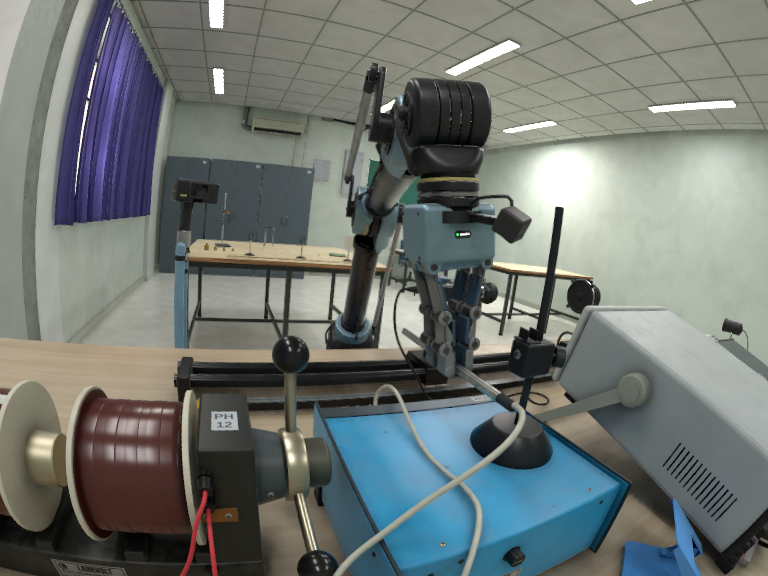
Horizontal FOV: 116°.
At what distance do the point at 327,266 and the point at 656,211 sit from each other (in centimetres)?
478.7

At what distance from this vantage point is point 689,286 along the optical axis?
13.074ft

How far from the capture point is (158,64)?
4.047 metres

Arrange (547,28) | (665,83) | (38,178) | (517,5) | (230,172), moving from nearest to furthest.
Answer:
(38,178), (517,5), (547,28), (665,83), (230,172)

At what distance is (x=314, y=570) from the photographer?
0.221m

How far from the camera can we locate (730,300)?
3395 millimetres

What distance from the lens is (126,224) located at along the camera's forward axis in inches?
157.84

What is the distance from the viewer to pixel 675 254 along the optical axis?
165.26 inches

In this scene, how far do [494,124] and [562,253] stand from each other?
259.7cm

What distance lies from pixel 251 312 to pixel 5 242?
3117 mm

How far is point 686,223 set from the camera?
4.016m

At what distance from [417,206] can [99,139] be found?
343.6 centimetres

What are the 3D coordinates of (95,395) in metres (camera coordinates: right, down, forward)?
(-0.251, 0.094, 0.255)

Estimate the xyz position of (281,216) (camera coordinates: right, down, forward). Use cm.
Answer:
(-187.4, -130.7, 668.9)

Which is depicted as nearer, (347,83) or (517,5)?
(517,5)

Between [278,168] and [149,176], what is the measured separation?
249.1 cm

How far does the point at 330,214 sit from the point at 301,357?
7.471 m

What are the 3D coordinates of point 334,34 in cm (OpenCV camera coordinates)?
(-53.5, -274.0, 345.1)

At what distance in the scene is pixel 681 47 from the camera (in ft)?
7.058

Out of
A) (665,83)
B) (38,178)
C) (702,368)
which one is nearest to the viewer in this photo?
(702,368)

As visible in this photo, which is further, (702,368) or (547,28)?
(547,28)

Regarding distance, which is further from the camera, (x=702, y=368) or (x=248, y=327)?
(x=248, y=327)

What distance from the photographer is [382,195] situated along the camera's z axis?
0.664 metres
